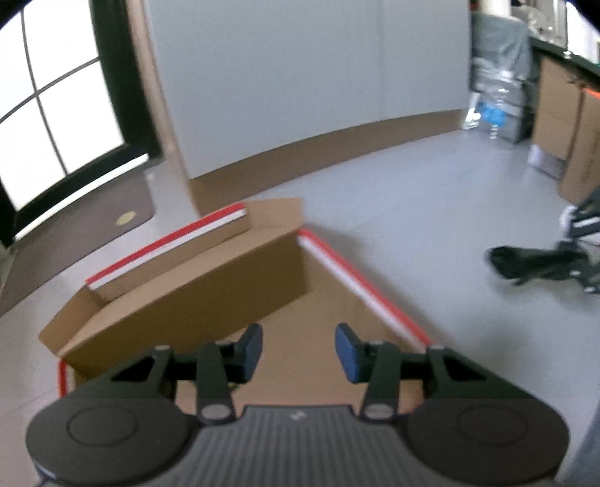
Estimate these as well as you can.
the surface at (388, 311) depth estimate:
20.1 centimeters
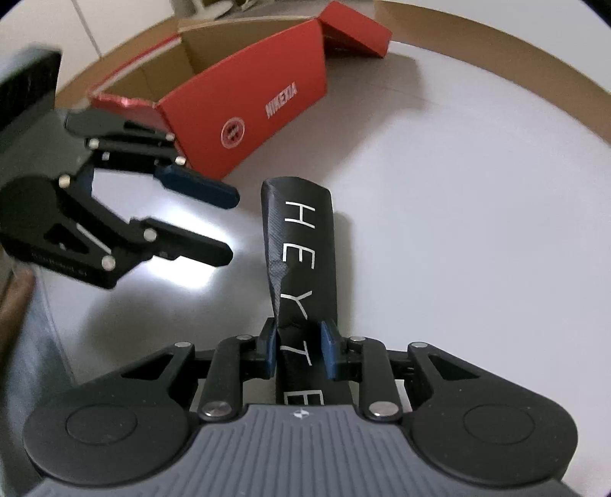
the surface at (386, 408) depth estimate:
4.9 centimeters
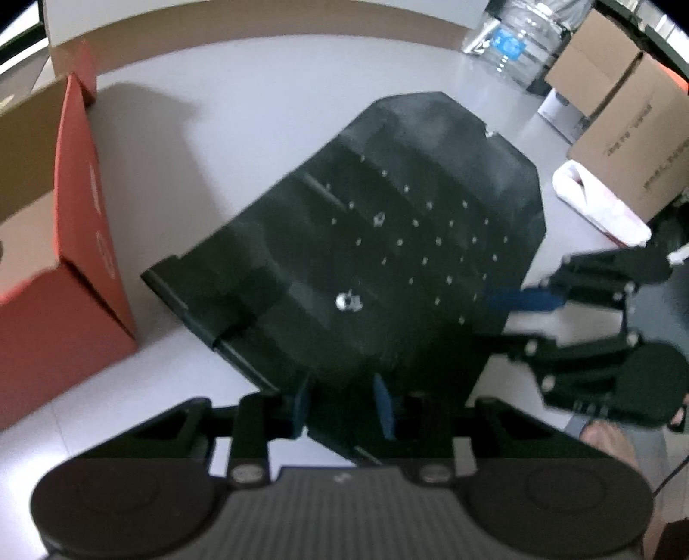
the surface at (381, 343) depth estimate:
20.5 centimeters
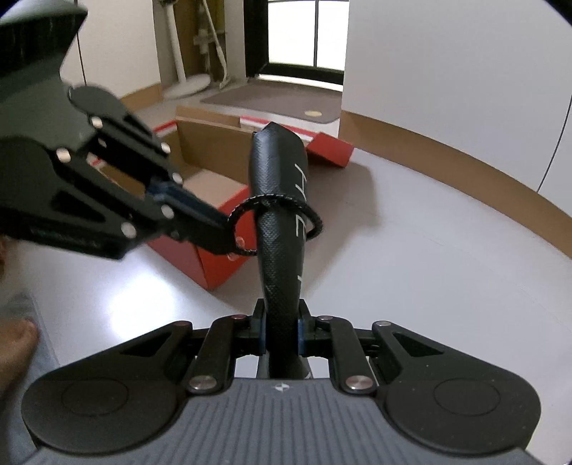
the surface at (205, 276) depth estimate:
27.8 centimeters
